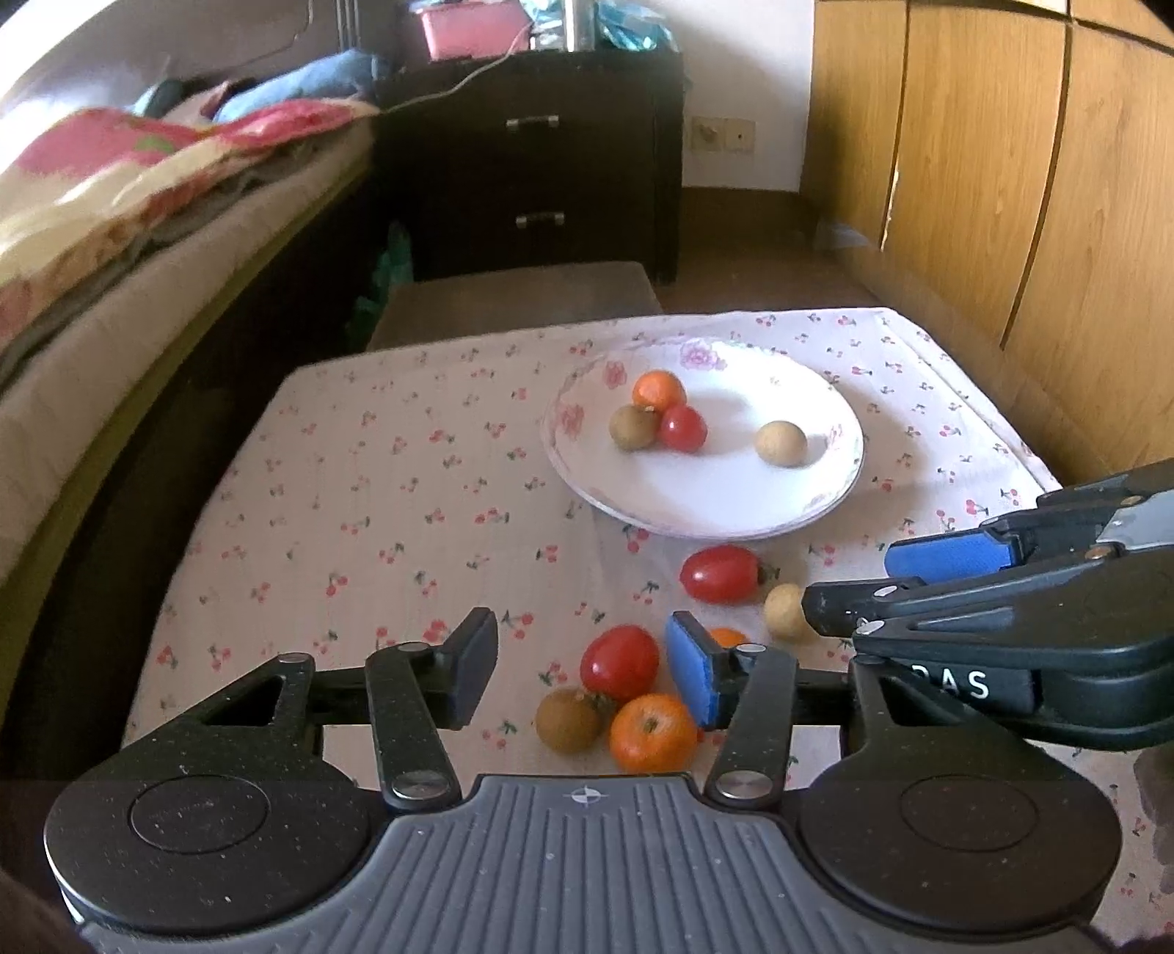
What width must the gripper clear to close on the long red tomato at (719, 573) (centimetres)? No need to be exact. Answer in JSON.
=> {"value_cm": 4}
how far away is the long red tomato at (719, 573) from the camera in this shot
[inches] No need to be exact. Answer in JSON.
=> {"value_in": 10}
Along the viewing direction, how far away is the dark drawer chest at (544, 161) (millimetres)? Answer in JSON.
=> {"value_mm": 873}
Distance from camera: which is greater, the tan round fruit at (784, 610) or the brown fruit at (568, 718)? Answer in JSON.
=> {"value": "tan round fruit"}
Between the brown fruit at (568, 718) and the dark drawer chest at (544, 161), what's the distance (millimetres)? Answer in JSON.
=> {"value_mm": 974}
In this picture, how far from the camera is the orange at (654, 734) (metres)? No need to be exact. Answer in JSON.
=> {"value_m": 0.19}
